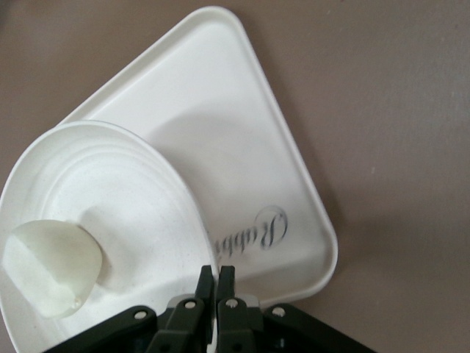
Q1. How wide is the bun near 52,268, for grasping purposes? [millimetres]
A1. Just about 66 mm.

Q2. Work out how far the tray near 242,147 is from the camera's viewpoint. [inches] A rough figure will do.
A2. 8 in.

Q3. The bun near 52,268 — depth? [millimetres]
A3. Around 180 mm.

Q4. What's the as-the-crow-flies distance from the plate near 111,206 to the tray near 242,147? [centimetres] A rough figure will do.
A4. Roughly 10 cm.

